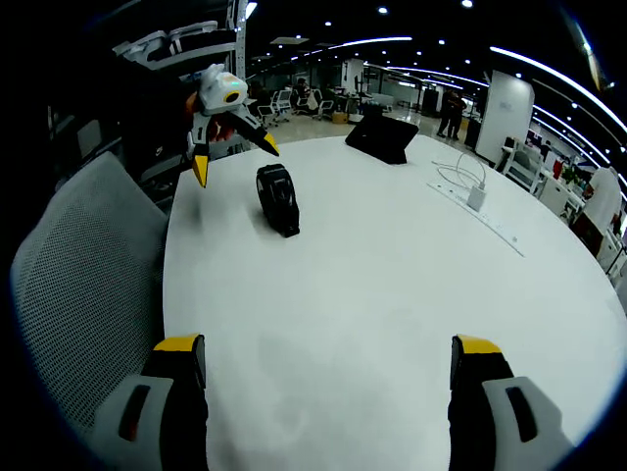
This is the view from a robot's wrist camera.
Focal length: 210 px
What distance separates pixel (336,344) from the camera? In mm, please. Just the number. 187
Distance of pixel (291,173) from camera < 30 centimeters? no
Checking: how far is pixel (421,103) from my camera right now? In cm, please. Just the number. 491.0
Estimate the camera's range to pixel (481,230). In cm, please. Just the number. 33.3
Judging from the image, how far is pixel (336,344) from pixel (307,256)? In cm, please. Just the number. 12.5
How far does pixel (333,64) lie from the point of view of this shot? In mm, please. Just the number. 4658
